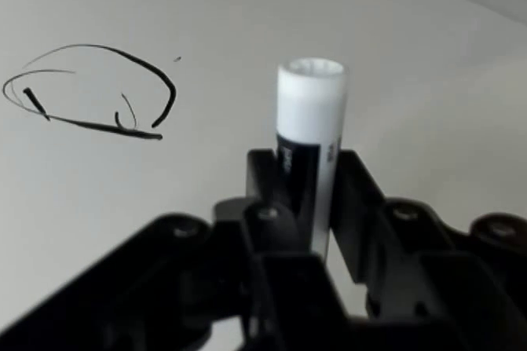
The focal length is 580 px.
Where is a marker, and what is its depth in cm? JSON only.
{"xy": [312, 76], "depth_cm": 14.4}
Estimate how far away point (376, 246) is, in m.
0.128
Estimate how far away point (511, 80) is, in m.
0.422
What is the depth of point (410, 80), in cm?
40.1
